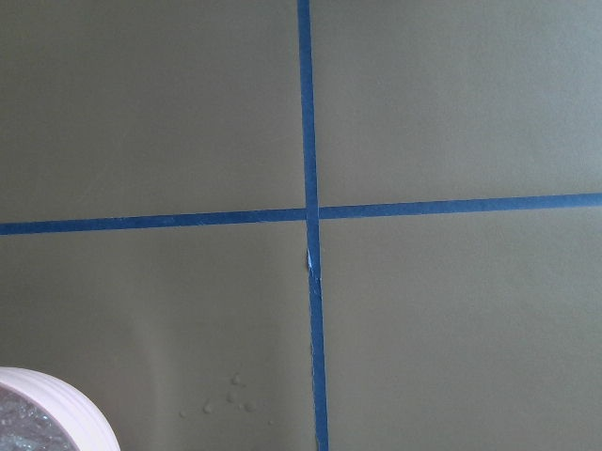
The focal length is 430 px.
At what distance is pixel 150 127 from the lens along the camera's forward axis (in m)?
0.368

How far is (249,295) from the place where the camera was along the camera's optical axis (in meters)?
0.359

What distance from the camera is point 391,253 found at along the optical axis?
35.4 centimetres

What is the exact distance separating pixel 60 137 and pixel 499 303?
391mm

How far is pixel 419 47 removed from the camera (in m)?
0.358

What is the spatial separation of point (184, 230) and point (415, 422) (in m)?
0.244

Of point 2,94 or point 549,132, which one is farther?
point 2,94

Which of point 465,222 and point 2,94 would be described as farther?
point 2,94

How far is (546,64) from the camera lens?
35.2 cm

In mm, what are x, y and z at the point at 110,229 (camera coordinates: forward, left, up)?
(368, 162, -5)

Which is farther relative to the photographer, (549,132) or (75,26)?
(75,26)

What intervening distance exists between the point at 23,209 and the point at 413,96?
1.128 ft

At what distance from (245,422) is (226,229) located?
15.9cm

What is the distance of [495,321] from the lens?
0.348 meters

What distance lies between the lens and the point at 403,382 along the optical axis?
35.0 centimetres

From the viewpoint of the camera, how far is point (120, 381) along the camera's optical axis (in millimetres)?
362

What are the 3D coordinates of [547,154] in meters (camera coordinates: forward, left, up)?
(0.350, -0.198, 0.056)

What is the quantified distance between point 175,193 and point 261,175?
0.245 ft

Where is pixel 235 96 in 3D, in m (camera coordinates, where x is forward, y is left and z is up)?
(0.365, 0.056, 0.108)

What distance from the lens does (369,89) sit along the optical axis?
359 millimetres

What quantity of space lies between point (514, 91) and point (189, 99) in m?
0.268
